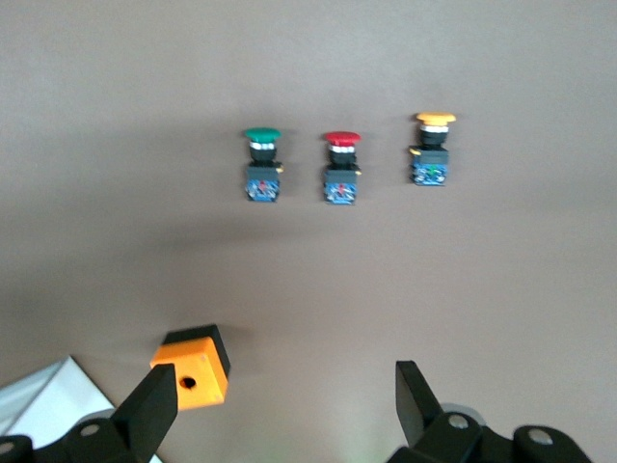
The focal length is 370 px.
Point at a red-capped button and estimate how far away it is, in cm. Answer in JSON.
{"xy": [339, 139], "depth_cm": 39.1}
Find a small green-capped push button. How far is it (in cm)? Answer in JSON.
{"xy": [257, 134], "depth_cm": 39.0}
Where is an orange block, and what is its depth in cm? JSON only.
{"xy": [196, 351], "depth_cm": 45.2}
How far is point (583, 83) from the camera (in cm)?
40.6
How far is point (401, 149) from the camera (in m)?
0.427
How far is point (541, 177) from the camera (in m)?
0.443
